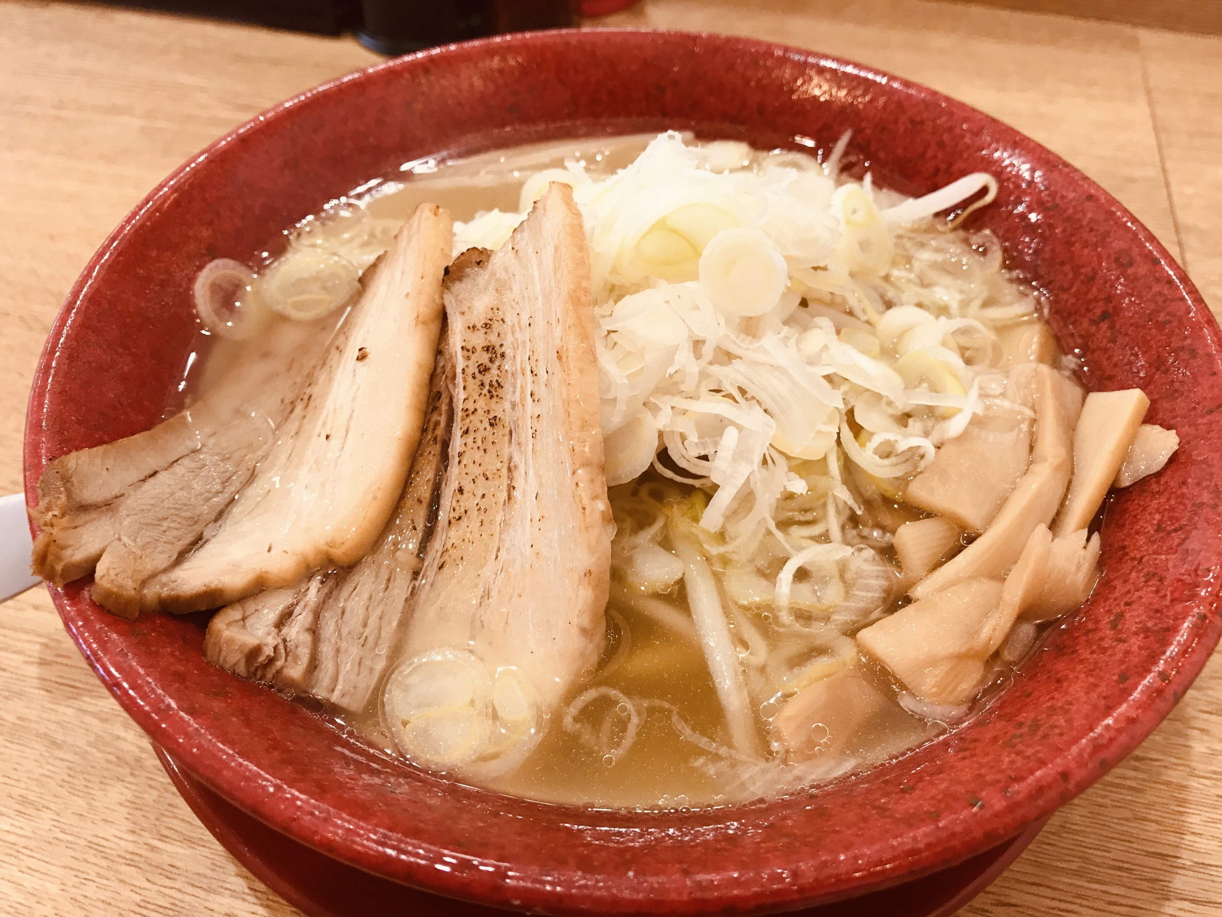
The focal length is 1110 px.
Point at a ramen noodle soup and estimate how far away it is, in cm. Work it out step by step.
Position in the image: (616, 466)
Endpoints: (43, 483), (1172, 449)
Size in the image = sqrt((1172 - 43)**2 + (483 - 449)**2) = 1130 px
True size ~ 19.3 cm
Distance from the camera = focal length * true size / size in the image = 1110 * 19.3 / 1130 = 19.0 cm
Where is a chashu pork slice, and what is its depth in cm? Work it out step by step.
Position in the image: (510, 506)
Endpoints: (476, 775), (553, 184)
Size in the image = sqrt((553 - 476)**2 + (775 - 184)**2) = 596 px
True size ~ 9.5 cm
Distance from the camera = focal length * true size / size in the image = 1110 * 9.5 / 596 = 17.7 cm
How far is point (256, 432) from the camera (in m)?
0.199
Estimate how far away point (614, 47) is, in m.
0.258
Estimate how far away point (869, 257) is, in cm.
22.0
